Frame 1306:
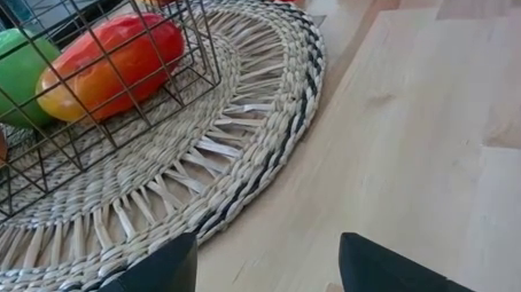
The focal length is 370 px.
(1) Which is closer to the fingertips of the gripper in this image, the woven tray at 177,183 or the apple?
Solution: The woven tray
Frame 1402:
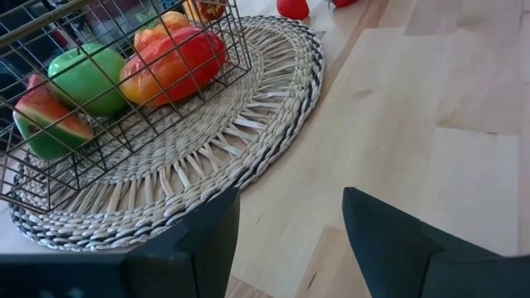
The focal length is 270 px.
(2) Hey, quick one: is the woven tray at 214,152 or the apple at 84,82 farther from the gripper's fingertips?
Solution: The apple
